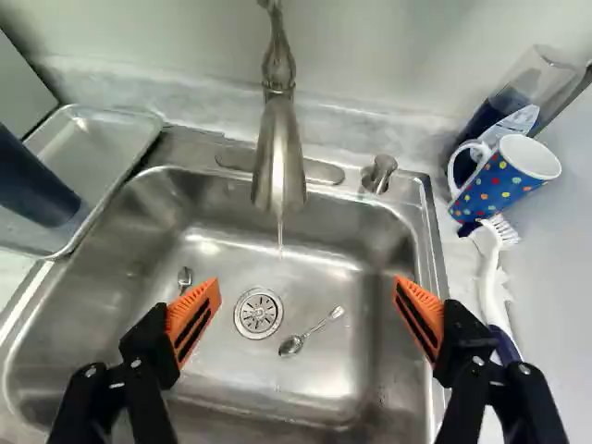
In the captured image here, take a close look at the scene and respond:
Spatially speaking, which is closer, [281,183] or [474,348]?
[474,348]

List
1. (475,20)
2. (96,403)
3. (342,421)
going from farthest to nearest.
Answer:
(342,421)
(475,20)
(96,403)

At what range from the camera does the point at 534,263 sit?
279 mm

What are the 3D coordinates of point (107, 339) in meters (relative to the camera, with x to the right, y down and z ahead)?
(-0.338, 0.187, 0.373)

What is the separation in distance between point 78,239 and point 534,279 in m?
0.633

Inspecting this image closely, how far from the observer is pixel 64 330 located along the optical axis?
0.296 meters

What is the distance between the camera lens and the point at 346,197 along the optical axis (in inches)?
16.67

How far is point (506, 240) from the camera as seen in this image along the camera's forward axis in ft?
1.080

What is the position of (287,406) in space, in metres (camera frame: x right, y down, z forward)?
(-0.031, 0.329, 0.411)

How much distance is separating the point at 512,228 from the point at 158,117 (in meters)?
0.663

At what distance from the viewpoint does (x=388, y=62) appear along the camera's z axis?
35.5cm

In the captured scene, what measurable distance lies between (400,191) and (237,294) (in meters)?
0.423

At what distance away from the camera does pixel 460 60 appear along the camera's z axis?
33.5 cm

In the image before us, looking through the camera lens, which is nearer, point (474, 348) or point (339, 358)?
point (474, 348)

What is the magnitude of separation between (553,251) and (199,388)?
0.593m

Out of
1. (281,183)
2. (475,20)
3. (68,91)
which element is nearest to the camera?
(281,183)

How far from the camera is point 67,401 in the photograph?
8.6 cm

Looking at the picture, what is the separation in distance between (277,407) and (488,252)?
0.460 metres

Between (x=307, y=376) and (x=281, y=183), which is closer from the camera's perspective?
(x=281, y=183)

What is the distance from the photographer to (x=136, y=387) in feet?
0.306

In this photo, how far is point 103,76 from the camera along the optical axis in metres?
0.420

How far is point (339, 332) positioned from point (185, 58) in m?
0.621

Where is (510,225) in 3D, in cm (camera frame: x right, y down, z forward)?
(31.2, -0.9, 32.9)
